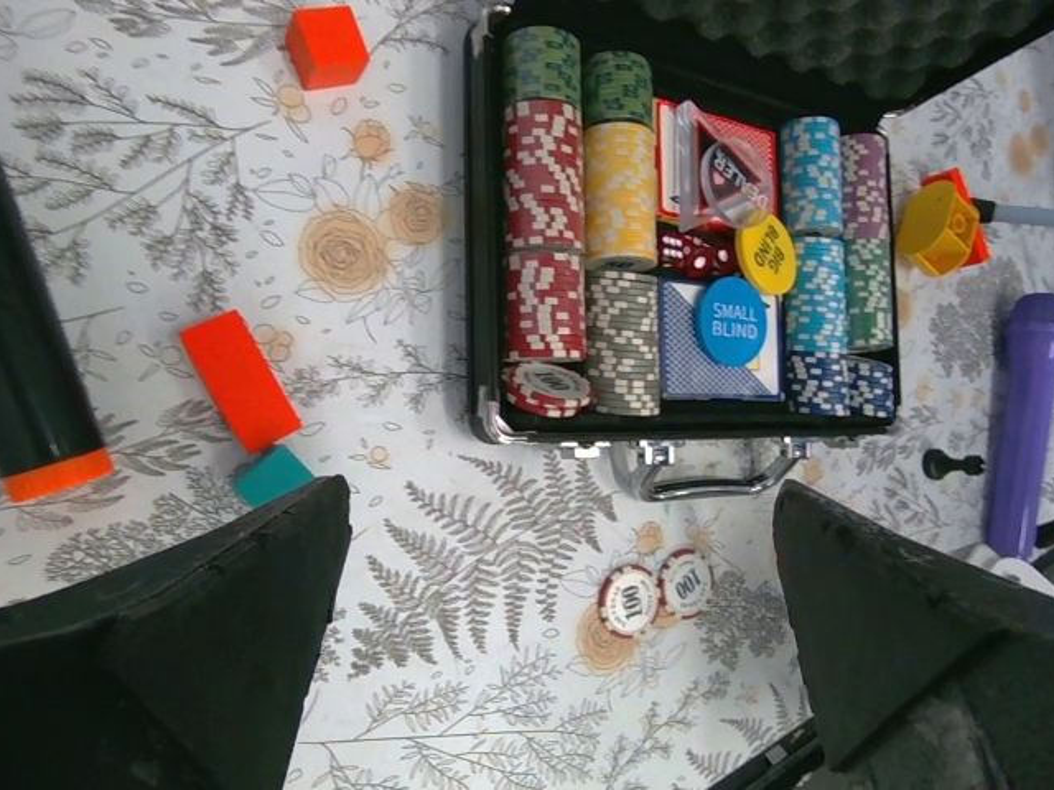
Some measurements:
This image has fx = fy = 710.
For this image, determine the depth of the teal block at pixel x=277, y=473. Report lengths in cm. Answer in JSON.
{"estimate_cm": 28}

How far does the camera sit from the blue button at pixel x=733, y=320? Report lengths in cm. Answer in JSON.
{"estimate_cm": 39}

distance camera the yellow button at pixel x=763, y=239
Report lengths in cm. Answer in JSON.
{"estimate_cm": 40}

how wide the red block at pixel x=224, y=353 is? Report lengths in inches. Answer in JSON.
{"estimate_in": 1}

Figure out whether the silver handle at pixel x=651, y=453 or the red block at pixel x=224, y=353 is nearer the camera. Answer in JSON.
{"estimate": "red block"}

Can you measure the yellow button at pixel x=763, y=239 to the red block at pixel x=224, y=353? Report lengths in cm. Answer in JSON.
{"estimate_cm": 29}

